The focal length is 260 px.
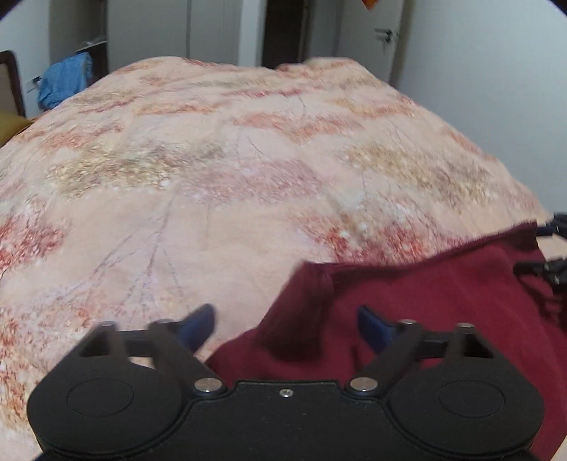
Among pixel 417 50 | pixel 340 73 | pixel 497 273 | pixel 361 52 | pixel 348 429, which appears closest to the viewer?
pixel 348 429

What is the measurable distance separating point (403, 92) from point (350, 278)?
96.43 inches

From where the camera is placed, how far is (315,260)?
247 millimetres

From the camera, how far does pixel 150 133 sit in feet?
1.425

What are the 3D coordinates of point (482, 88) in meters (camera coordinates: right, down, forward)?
(1.298, -1.025, 1.167)

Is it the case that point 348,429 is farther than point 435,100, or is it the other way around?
point 435,100

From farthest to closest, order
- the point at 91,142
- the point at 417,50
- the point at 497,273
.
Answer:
the point at 417,50 → the point at 91,142 → the point at 497,273

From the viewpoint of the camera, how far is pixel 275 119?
51.5 centimetres

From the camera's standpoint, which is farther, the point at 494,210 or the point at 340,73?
the point at 340,73

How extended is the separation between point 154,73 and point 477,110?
75.84 inches

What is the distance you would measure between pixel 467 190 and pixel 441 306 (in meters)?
0.291

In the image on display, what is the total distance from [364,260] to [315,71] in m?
1.158

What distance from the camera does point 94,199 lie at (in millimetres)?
269

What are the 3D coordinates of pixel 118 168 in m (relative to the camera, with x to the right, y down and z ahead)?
(-0.251, -0.111, 0.328)

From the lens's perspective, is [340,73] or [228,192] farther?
[340,73]

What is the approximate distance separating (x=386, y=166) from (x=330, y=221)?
0.593ft

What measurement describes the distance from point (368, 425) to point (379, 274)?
0.180 meters

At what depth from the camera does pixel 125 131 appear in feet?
1.464

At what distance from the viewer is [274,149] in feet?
1.305

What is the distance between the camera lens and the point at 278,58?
333.5 centimetres

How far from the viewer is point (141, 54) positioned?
1.702 meters

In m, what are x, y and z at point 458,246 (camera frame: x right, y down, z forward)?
(0.185, 0.004, 0.244)

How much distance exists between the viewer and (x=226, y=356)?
145 mm
